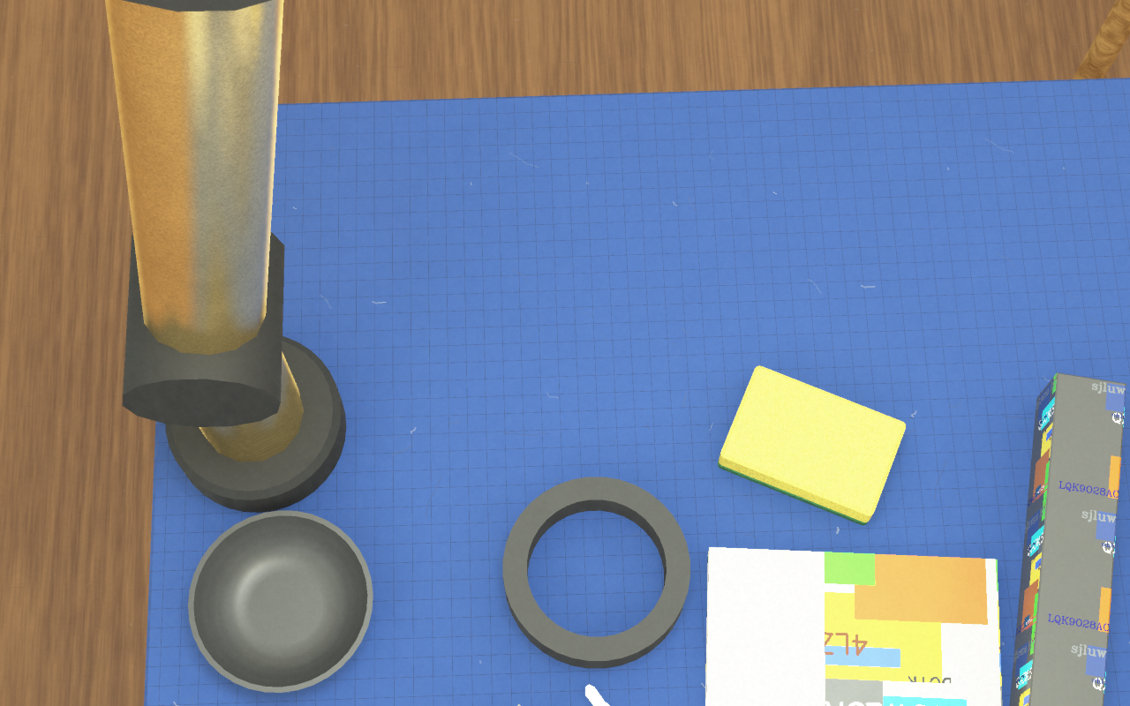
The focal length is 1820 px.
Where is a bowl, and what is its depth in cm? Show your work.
Location: (280, 601)
Opposite edges: (214, 667), (346, 535)
Size in pixels = √((346 - 214)² + (667 - 535)²) = 187 px
Physical size ≈ 9.9 cm
Distance = focal length · physical size / size in pixels = 1820 · 9.9 / 187 = 96.4 cm
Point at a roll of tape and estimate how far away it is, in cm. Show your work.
Location: (621, 505)
Opposite edges: (596, 476), (596, 668)
Size in pixels = 668 - 476 = 192 px
Physical size ≈ 10.5 cm
Distance = focal length · physical size / size in pixels = 1820 · 10.5 / 192 = 99.5 cm
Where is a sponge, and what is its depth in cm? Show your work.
Location: (811, 445)
Opposite edges: (736, 415), (887, 475)
Size in pixels = √((887 - 736)² + (475 - 415)²) = 162 px
Physical size ≈ 8.9 cm
Distance = focal length · physical size / size in pixels = 1820 · 8.9 / 162 = 100.0 cm
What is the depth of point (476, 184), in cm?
109.0
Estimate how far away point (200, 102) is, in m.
0.599
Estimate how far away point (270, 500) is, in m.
1.000
